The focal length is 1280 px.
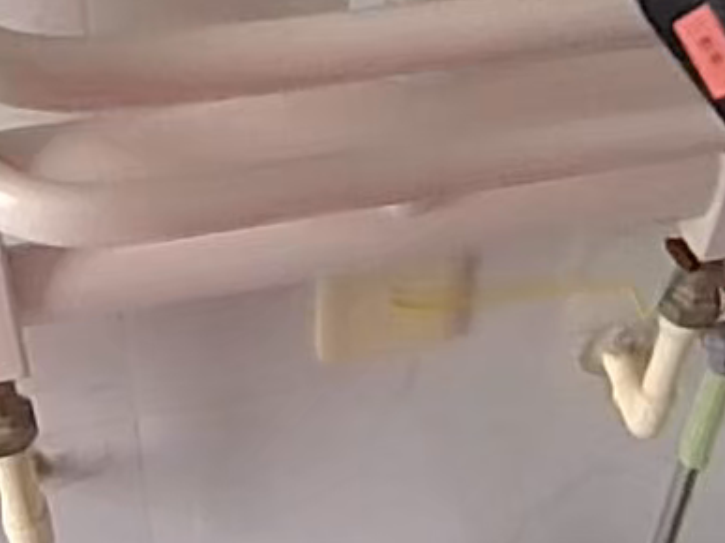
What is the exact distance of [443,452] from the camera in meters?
1.04

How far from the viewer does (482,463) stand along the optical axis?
103.4 cm

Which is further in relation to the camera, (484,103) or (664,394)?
(664,394)

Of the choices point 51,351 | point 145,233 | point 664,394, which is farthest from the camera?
point 664,394

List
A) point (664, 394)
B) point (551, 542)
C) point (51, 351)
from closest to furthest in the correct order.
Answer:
1. point (51, 351)
2. point (664, 394)
3. point (551, 542)

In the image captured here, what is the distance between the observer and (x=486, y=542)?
105.3 centimetres

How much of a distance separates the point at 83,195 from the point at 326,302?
0.919ft

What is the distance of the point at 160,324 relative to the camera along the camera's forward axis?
2.386 ft

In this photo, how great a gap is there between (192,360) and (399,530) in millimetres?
366

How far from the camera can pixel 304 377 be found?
2.628 ft

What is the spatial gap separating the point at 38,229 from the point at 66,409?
0.31 m

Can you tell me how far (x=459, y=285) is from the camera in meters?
0.77

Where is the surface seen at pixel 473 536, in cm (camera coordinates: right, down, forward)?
(9.2, 22.0, 105.5)

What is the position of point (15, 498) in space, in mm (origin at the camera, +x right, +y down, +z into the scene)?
(-192, 126, 704)

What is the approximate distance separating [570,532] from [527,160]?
0.53 metres

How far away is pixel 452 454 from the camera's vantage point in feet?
3.40

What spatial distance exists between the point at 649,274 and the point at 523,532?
352 millimetres

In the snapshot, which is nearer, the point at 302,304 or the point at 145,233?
the point at 145,233

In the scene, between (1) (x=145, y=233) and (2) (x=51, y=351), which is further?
(2) (x=51, y=351)

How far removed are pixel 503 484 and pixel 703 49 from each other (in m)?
0.71

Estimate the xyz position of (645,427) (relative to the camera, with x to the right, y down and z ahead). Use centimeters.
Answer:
(18.3, 10.1, 82.6)

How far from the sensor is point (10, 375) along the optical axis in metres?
0.62

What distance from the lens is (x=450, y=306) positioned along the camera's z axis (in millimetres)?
780
